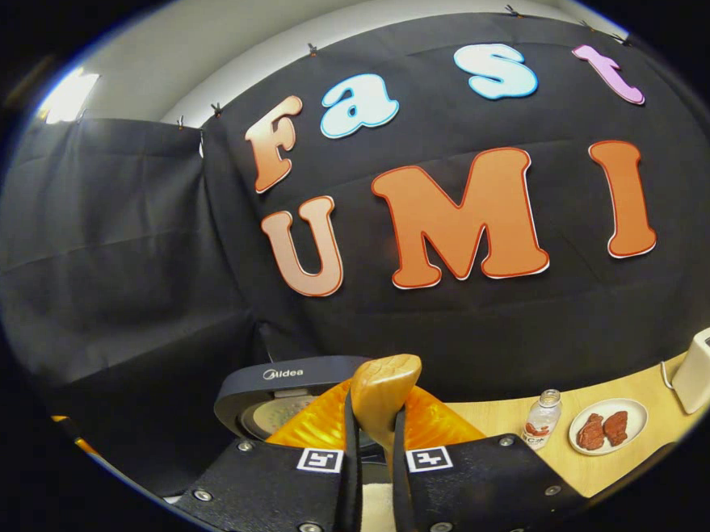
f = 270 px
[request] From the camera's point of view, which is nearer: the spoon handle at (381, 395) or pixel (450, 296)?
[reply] the spoon handle at (381, 395)
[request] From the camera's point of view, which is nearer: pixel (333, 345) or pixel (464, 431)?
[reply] pixel (464, 431)
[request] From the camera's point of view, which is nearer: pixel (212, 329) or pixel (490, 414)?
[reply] pixel (490, 414)
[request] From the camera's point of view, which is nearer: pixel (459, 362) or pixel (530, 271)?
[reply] pixel (530, 271)
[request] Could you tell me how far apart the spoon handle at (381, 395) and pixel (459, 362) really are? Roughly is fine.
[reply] roughly 21 in
